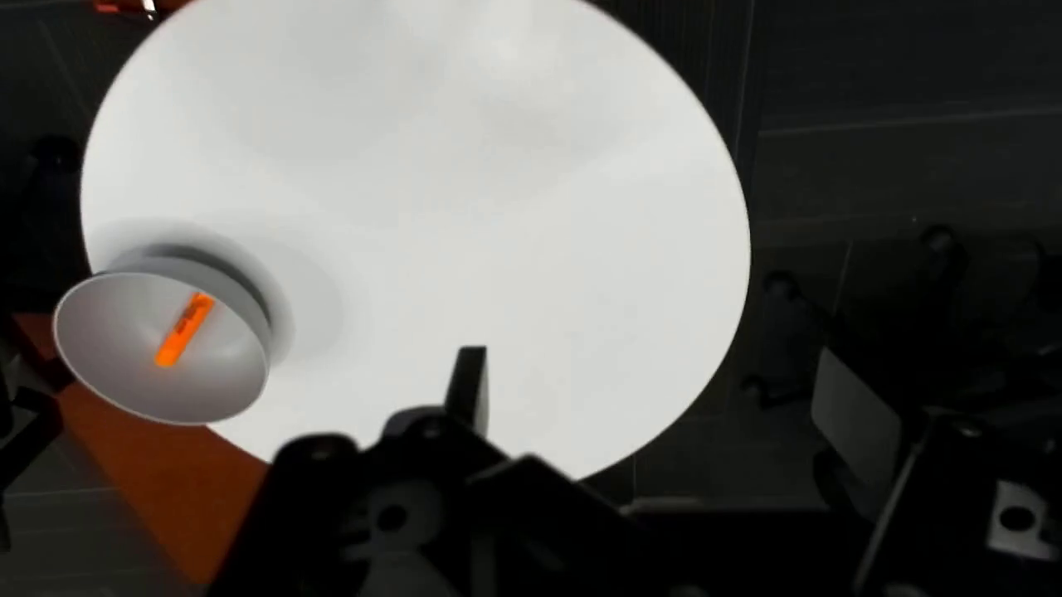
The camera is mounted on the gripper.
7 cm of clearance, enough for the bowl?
no

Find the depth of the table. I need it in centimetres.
52.5 cm

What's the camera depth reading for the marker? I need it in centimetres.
56.4 cm

